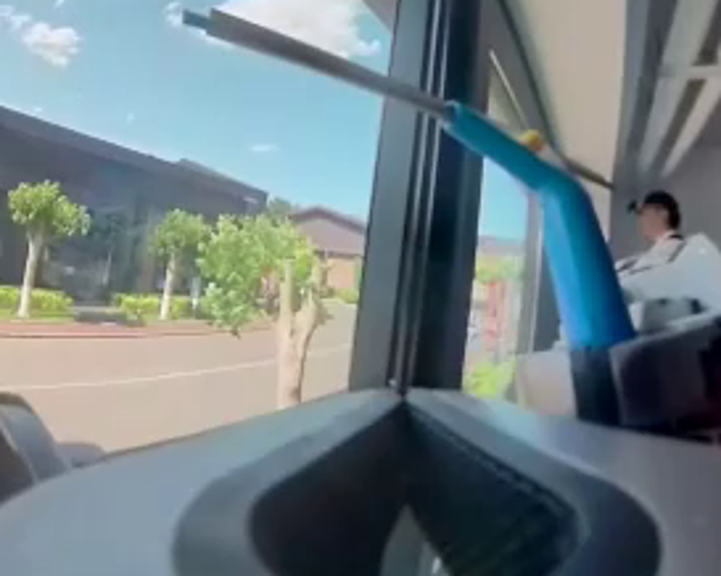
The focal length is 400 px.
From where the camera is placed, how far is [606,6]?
0.686m

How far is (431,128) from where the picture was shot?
1.517 ft

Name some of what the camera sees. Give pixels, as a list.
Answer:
- squeegee (553, 241)

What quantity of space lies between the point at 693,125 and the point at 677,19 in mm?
934

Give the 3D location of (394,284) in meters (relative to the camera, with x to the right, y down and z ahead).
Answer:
(0.041, -0.004, 0.478)

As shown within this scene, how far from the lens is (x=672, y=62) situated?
3.520 feet

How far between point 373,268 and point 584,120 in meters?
1.368

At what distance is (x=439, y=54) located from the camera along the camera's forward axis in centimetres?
46.5

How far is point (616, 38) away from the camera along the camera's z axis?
0.796m

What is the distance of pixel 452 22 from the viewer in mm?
465

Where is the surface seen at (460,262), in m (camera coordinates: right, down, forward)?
(0.125, -0.029, 0.489)

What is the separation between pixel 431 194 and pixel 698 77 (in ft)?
4.838

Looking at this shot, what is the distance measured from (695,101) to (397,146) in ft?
5.836

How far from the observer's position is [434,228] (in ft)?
1.550

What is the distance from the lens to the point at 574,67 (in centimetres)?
98.2
